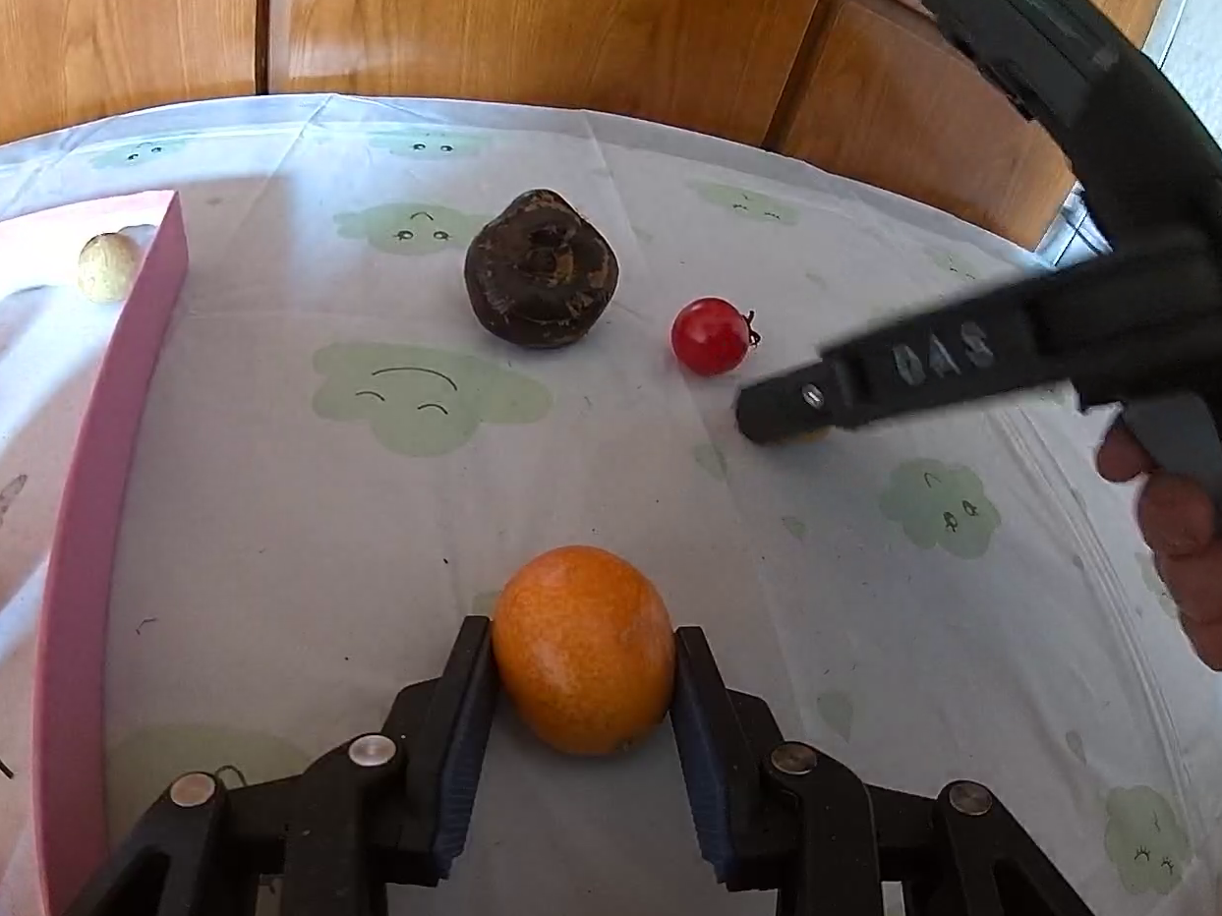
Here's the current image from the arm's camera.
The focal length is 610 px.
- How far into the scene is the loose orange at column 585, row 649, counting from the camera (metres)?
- ~0.098 m.
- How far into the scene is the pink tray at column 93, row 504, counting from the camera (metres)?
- ~0.096 m.
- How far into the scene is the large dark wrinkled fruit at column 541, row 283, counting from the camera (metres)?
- ~0.174 m.
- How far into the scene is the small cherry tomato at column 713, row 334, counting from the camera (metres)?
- ~0.185 m.
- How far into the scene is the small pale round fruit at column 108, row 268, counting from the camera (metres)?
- ~0.139 m.
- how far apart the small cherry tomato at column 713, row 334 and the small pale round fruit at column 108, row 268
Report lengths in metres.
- ~0.198 m.
